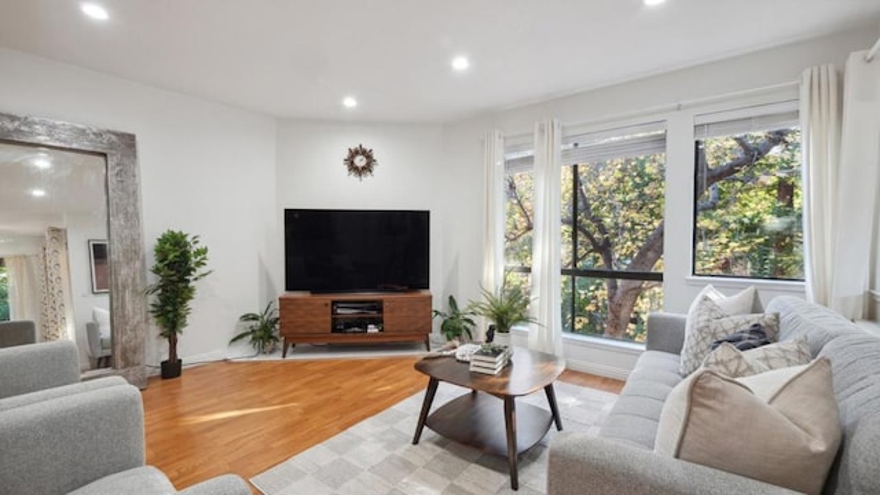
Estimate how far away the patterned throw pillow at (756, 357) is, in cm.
134.2
